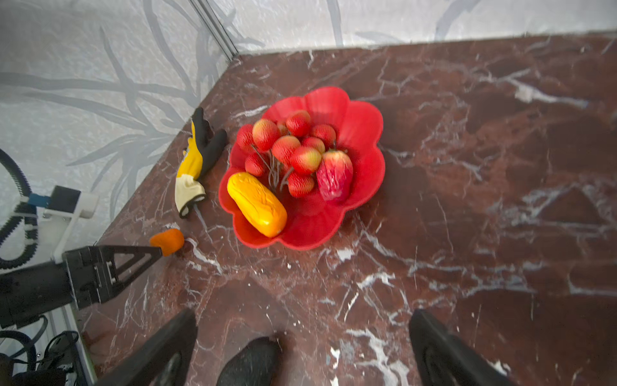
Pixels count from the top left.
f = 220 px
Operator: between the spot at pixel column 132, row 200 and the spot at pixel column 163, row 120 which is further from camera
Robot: the spot at pixel column 163, row 120
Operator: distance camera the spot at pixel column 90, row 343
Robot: approx. 38.3 centimetres
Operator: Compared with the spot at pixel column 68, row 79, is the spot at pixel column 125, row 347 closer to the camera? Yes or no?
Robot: yes
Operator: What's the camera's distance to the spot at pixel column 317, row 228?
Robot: approx. 27.9 centimetres
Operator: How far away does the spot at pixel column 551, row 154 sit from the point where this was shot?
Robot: approx. 23.4 centimetres
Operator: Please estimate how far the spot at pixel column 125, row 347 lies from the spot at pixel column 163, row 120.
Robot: approx. 53.1 centimetres
